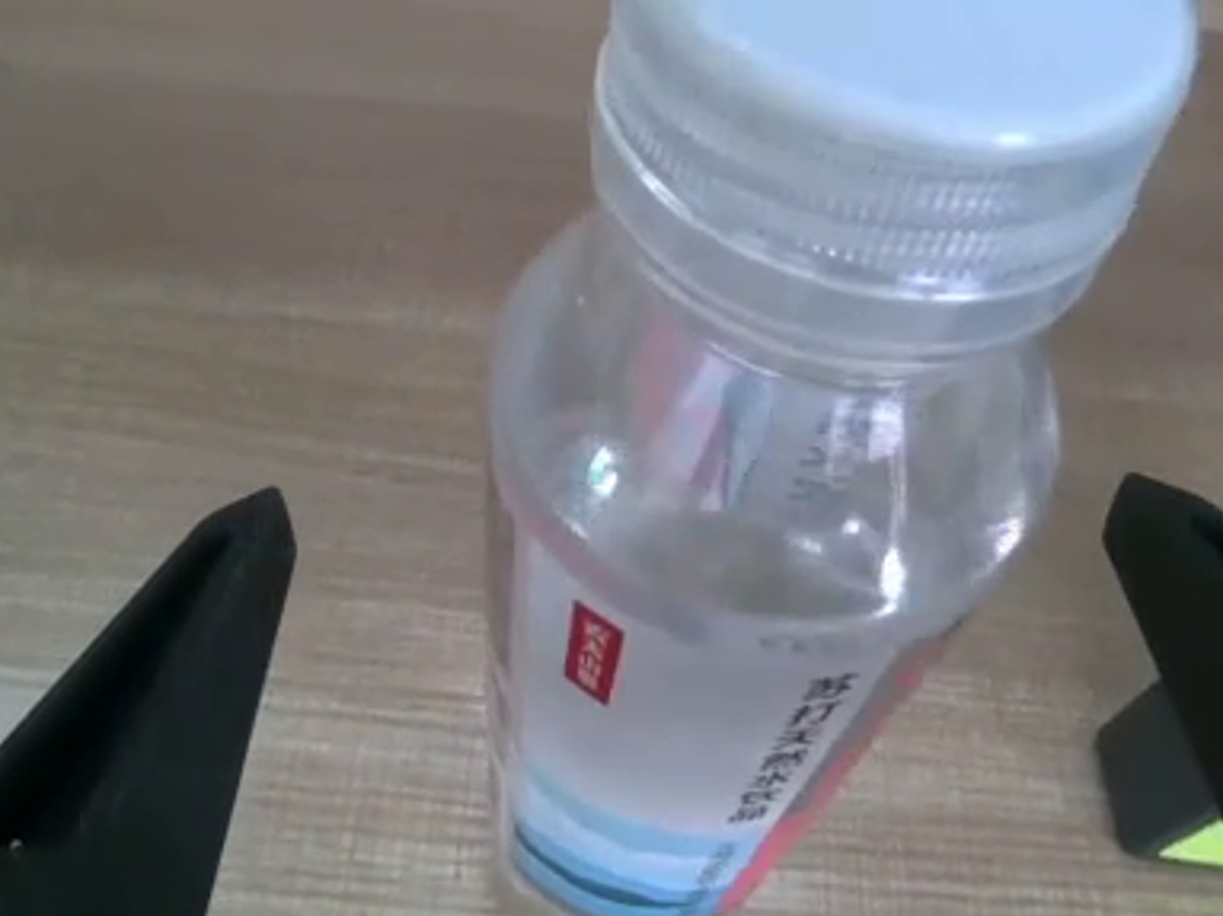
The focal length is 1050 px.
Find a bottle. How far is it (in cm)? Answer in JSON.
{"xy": [777, 400], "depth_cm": 8.4}
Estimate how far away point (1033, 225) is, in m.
0.070
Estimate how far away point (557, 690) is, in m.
0.118
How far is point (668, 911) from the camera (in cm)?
17.4
